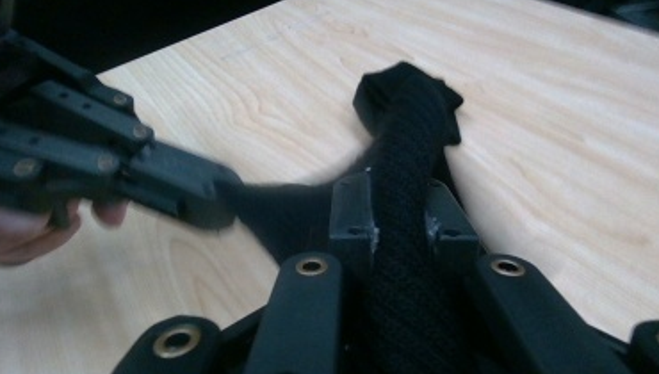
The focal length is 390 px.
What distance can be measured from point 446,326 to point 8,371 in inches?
10.36

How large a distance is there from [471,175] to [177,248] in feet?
0.69

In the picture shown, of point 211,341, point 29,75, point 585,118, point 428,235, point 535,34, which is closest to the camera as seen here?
point 211,341

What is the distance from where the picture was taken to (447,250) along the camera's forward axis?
0.07 m

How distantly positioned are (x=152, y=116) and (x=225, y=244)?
0.18m

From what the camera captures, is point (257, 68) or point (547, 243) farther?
point (257, 68)

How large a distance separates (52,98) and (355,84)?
0.26m

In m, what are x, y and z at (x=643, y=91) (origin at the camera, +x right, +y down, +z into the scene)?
(0.269, -0.082, 0.317)

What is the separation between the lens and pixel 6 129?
0.14 m

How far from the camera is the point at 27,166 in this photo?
138mm

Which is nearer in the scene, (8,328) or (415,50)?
(8,328)

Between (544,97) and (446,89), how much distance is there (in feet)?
0.32

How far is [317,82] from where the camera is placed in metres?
0.38

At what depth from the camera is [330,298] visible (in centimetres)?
6.2

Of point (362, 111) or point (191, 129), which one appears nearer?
point (362, 111)

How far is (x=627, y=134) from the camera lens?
0.937ft

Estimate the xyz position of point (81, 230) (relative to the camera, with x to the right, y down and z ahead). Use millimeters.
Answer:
(-179, 32, 287)

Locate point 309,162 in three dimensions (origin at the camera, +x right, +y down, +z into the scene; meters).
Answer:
(-0.016, -0.019, 0.306)

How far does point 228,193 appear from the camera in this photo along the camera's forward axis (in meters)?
0.15

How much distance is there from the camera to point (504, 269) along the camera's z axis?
0.227 ft

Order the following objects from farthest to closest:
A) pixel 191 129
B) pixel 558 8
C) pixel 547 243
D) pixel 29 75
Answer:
pixel 558 8
pixel 191 129
pixel 547 243
pixel 29 75

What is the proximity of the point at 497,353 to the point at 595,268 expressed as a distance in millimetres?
204

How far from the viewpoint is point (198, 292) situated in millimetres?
240
